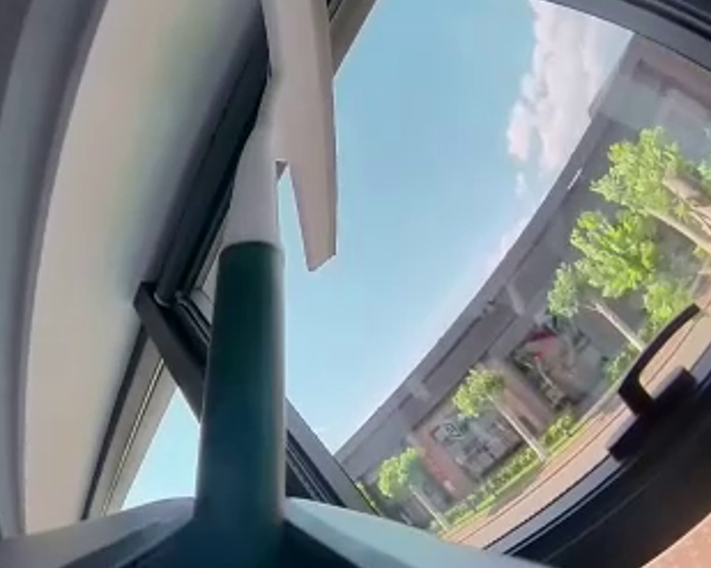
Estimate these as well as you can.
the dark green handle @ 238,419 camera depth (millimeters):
94
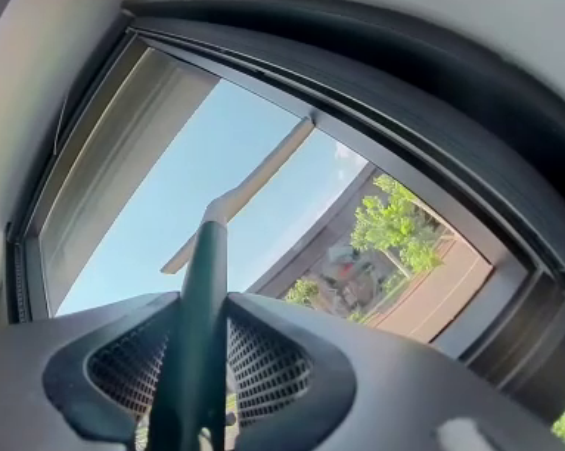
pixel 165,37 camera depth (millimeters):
255
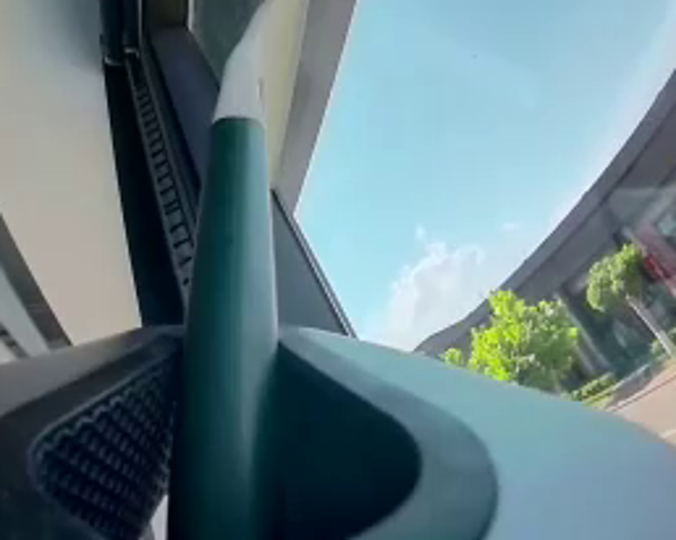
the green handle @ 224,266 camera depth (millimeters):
107
